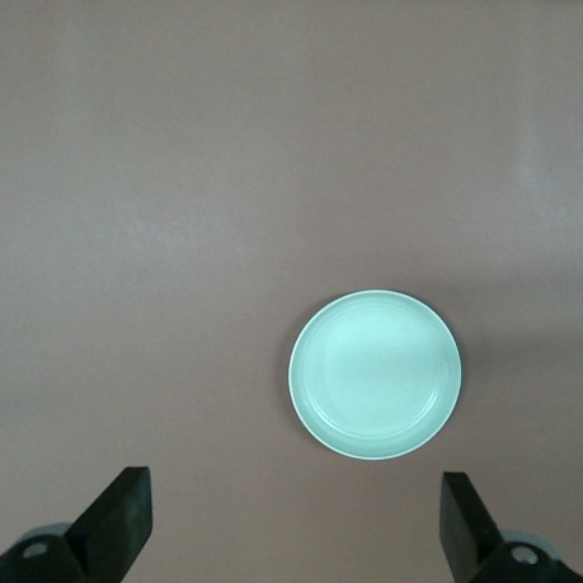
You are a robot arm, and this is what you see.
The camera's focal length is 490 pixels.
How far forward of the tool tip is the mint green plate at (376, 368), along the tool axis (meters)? 0.420
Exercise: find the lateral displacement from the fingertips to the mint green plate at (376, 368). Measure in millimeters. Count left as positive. -67
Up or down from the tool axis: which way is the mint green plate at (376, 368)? down
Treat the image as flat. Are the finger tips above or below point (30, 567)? above
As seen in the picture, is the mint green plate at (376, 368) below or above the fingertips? above
